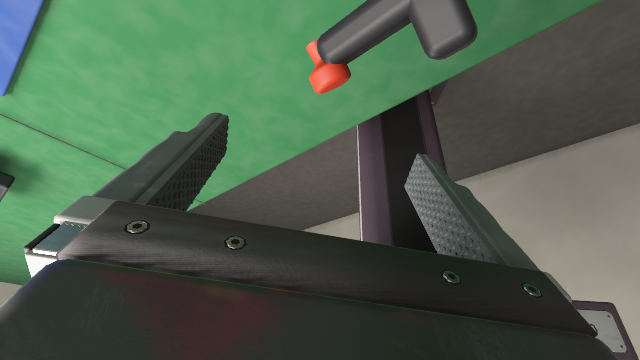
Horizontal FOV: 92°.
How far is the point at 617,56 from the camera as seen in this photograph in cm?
123.8

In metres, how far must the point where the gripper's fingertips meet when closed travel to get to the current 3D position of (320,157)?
1.696

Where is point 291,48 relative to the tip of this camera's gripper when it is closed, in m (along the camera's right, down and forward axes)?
(-0.042, -0.176, 0.267)

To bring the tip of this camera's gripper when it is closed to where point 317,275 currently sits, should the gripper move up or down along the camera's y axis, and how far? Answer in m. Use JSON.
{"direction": "down", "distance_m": 0.036}

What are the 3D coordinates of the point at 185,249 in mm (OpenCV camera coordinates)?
(-27, 14, 63)

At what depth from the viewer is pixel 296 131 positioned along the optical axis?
0.605 meters

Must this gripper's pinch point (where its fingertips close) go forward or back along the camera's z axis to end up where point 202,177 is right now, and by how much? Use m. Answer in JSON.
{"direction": "back", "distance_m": 0.043}

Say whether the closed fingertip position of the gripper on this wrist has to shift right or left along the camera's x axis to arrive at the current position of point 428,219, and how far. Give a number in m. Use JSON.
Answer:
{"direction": "right", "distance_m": 0.053}

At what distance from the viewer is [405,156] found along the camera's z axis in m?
0.892

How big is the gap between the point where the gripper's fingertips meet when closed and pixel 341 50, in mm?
76

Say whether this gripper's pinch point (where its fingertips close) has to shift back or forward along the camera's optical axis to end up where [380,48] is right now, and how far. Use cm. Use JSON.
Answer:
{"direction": "forward", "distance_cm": 26.2}

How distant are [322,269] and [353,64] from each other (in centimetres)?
45.2

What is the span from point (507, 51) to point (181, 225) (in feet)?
4.914

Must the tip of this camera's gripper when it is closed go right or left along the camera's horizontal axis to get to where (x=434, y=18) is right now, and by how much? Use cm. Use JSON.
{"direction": "right", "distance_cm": 6.4}

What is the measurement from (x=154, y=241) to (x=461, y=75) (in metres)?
1.505

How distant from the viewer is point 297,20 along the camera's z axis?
41.6 centimetres

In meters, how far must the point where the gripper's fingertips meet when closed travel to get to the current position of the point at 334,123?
0.408

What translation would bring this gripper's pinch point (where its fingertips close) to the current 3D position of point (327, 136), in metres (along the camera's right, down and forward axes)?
(0.014, -0.070, 0.429)

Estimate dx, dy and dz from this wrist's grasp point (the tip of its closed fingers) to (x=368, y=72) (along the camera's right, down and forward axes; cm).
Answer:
(7.5, -15.1, 29.8)

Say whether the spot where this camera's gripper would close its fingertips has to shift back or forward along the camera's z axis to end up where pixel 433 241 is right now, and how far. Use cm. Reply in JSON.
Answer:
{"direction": "back", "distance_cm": 3.9}
